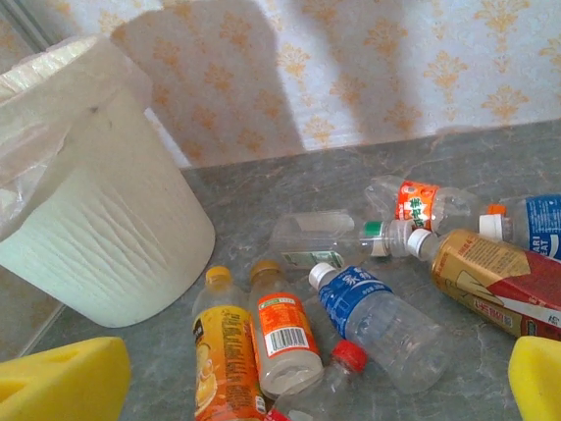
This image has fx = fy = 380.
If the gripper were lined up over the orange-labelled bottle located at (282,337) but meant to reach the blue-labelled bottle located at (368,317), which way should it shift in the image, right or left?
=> right
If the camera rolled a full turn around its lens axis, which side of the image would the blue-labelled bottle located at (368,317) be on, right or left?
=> right
